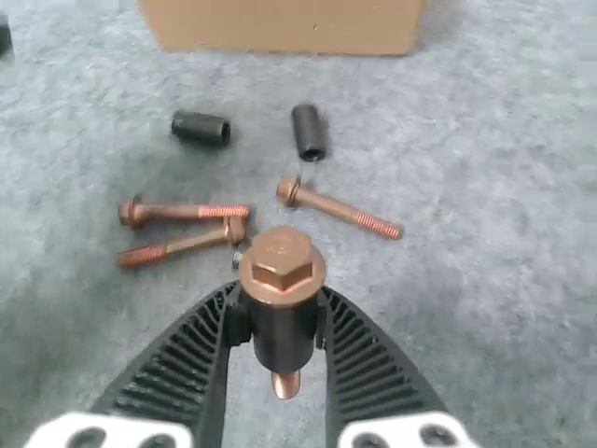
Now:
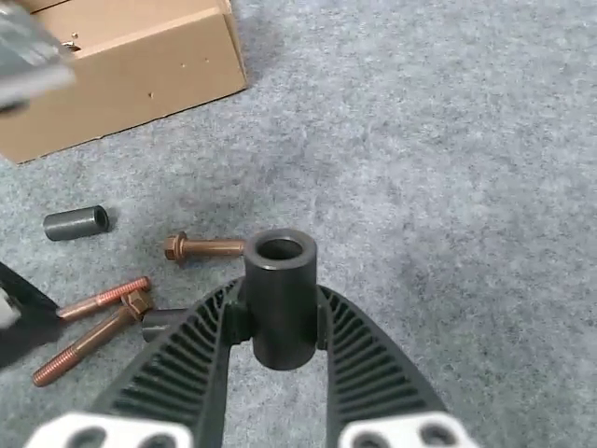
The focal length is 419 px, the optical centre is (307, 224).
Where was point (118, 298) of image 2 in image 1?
[219, 218]
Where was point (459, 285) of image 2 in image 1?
[559, 343]
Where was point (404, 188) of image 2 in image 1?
[536, 221]
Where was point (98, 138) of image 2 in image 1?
[245, 52]
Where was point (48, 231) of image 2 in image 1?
[174, 126]
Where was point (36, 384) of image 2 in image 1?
[117, 264]
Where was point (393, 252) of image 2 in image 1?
[501, 281]
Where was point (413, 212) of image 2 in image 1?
[538, 250]
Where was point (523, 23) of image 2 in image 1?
out of view
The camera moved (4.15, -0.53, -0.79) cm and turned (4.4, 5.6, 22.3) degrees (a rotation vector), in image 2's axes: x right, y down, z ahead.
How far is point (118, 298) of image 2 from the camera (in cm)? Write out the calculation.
Same point in image 1: (219, 218)
Lens distortion: small
With the camera's turn undone = (219, 218) rotated by (-4.4, -5.6, -22.3) degrees = (186, 293)
Parallax in x = 186 - 118 = 68 px
Pixels from centre = 186 - 307 = -121 px
Depth = (focal length * move right - pixels from centre * move ahead) / parallax = (419 * 4.15 - (-121) * (-0.79)) / 68 = (1738.85 - 95.59) / 68 = 1643.26 / 68 = 24.2 cm
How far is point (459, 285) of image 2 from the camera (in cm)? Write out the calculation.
Same point in image 1: (559, 343)
Lens distortion: small
With the camera's turn undone = (559, 343) rotated by (-4.4, -5.6, -22.3) degrees = (541, 276)
Parallax in x = 541 - 459 = 82 px
Pixels from centre = 541 - 307 = 234 px
Depth = (focal length * move right - pixels from centre * move ahead) / parallax = (419 * 4.15 - 234 * (-0.79)) / 82 = (1738.85 - (-184.86)) / 82 = 1923.71 / 82 = 23.5 cm
